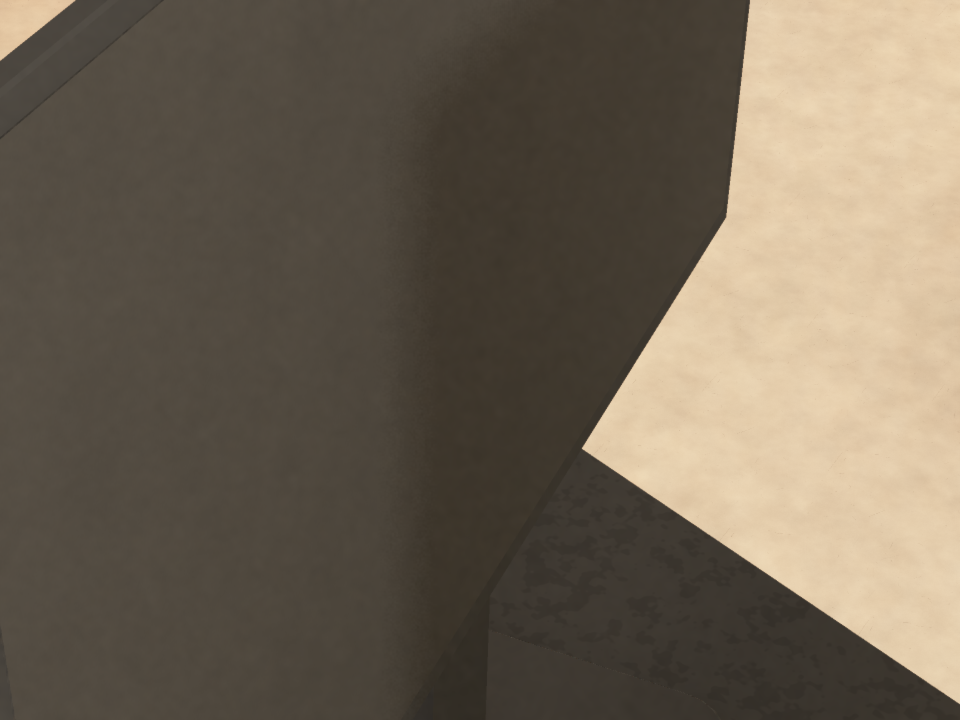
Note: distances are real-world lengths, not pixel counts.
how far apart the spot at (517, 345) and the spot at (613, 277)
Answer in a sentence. As the crow flies, the spot at (517, 345) to the spot at (613, 277) is 11.1 centimeters.
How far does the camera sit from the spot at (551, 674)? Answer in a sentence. The spot at (551, 674) sits 98.2 centimeters from the camera.
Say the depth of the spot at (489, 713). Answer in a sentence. From the lens, the spot at (489, 713) is about 96.3 centimeters away.
